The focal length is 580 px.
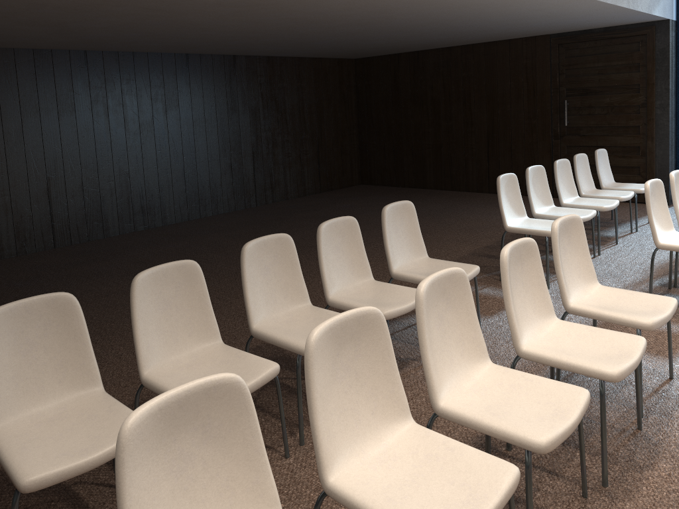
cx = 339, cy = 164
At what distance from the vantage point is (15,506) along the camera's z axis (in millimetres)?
1836

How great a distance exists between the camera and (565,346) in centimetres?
261

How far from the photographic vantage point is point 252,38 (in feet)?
23.4

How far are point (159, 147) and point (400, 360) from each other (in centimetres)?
571

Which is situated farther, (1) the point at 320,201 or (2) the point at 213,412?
(1) the point at 320,201

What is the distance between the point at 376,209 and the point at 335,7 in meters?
4.07

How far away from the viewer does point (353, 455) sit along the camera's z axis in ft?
6.04

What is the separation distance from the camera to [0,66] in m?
6.75

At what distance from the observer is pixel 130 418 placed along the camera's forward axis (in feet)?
4.45

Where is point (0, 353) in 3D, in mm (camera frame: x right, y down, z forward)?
(-1277, 712, 2192)

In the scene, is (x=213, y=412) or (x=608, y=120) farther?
(x=608, y=120)

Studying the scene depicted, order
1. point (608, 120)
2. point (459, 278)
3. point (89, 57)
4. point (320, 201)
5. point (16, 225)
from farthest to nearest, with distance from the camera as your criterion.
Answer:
point (320, 201)
point (608, 120)
point (89, 57)
point (16, 225)
point (459, 278)

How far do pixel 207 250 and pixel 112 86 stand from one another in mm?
2732

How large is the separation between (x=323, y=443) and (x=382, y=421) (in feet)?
0.95

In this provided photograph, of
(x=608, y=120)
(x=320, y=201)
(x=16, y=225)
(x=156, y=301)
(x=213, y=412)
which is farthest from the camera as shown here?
(x=320, y=201)

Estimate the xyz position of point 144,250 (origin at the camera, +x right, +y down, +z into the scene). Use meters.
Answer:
(-2.32, 1.01, 6.89)

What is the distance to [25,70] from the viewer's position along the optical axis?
22.8 ft

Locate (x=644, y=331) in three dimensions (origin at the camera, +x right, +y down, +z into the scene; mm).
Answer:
(1995, 1094, 3806)

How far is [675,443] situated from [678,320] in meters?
1.60

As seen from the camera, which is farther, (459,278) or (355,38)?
(355,38)

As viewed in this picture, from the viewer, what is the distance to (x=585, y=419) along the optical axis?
2827mm

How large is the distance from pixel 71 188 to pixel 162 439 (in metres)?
6.66

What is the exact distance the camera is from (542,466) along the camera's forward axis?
2483 mm
